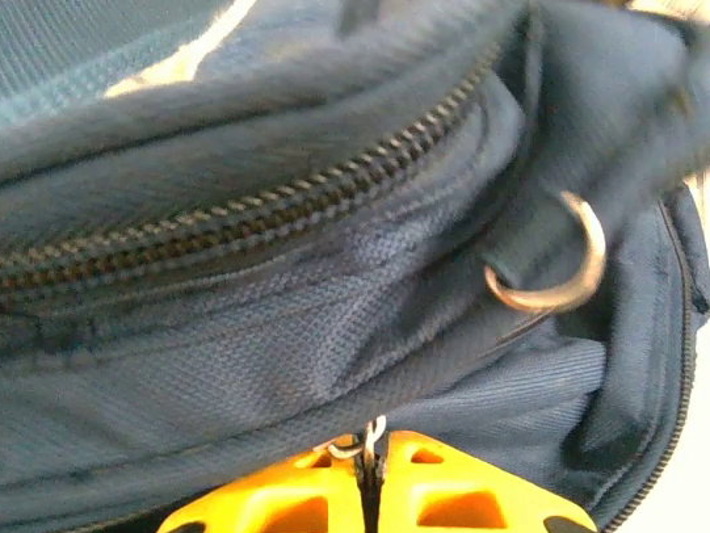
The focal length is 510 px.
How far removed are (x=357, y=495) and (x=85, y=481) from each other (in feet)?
0.134

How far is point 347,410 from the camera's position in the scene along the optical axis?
78mm

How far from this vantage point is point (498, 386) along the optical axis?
10.0 cm

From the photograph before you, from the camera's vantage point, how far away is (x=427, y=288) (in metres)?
0.084

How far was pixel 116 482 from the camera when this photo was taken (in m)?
0.075

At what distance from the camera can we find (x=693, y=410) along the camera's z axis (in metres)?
0.210

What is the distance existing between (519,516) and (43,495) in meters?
0.067

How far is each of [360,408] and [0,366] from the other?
0.164 ft

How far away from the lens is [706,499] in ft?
0.612

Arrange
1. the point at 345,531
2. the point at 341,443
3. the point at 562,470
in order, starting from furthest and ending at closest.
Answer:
the point at 562,470, the point at 341,443, the point at 345,531

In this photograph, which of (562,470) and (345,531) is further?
(562,470)

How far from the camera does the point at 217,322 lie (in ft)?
0.235

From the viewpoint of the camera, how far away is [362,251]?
7.5 centimetres

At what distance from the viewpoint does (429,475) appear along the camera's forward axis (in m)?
0.073

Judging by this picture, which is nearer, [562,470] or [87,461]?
[87,461]

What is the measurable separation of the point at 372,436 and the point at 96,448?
4.1 cm

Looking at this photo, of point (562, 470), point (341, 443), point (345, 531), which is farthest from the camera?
point (562, 470)

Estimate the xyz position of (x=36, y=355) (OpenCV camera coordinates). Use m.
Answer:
(-0.043, 0.012, 0.069)

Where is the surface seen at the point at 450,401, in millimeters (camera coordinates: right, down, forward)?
(18, 25, 96)

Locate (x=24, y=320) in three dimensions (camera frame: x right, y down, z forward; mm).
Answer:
(-44, 7, 68)

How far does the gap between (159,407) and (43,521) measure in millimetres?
26

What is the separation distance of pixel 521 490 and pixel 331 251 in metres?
0.042
